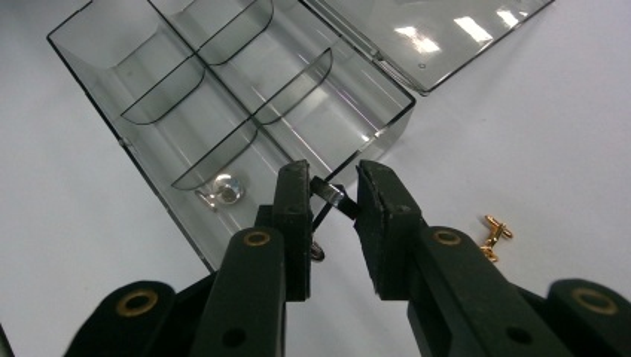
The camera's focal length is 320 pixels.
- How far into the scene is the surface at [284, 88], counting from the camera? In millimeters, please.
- 181 millimeters
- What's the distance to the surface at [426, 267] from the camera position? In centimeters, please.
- 6.7 centimeters
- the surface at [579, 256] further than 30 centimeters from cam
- nope
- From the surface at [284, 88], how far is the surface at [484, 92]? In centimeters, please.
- 11.7 centimeters
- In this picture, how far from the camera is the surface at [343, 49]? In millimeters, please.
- 204 millimeters
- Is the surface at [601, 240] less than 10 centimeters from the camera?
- nope
